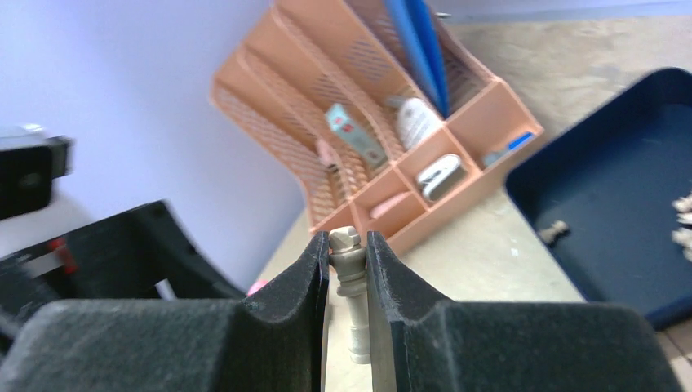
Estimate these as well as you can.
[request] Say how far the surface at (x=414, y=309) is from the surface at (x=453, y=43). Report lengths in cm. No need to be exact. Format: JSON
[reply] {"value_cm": 53}
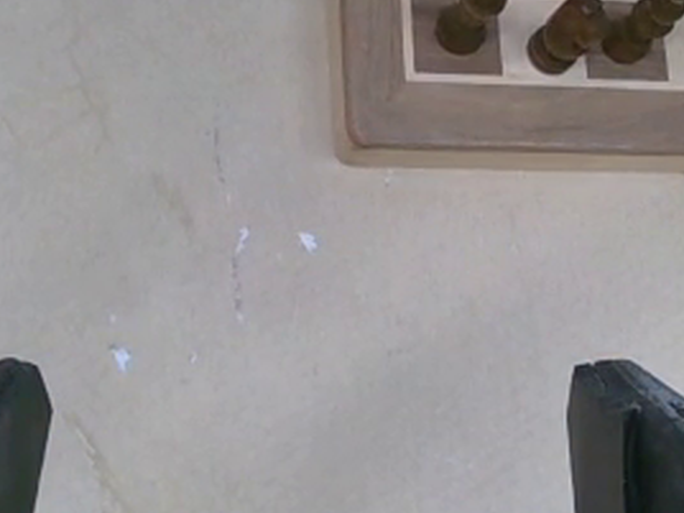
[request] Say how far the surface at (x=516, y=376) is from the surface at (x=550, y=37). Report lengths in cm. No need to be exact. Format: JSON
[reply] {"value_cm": 11}
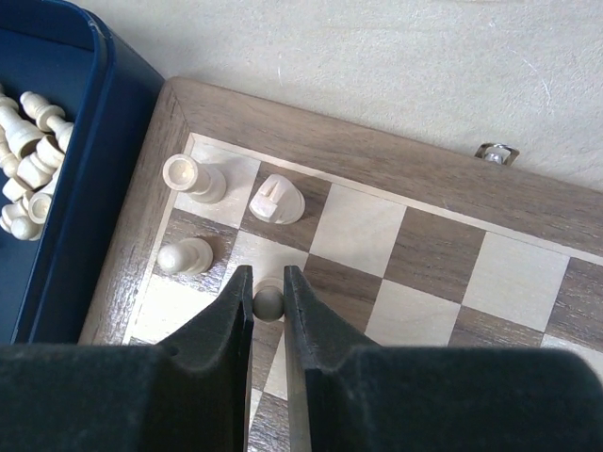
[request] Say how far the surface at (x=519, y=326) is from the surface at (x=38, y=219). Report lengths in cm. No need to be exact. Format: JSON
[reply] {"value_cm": 20}
